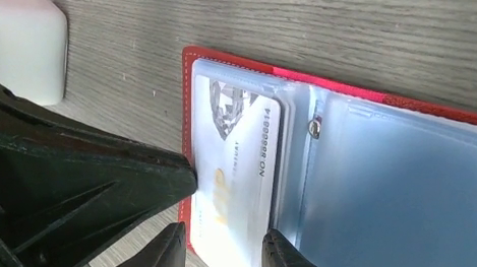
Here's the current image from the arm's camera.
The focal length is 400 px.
- If this photo were mirrored horizontally, on which side of the white bottle near (11, 34) would the gripper appear, left or right?
- Left
- Scanning the image right to left, which of the pale credit card near (235, 121) or the white bottle near (11, 34) would the arm reach last?
- The white bottle
- In a depth map where nearer surfaces are rendered brighter, which of the white bottle near (11, 34) or the pale credit card near (235, 121) would appear brighter?
- The pale credit card
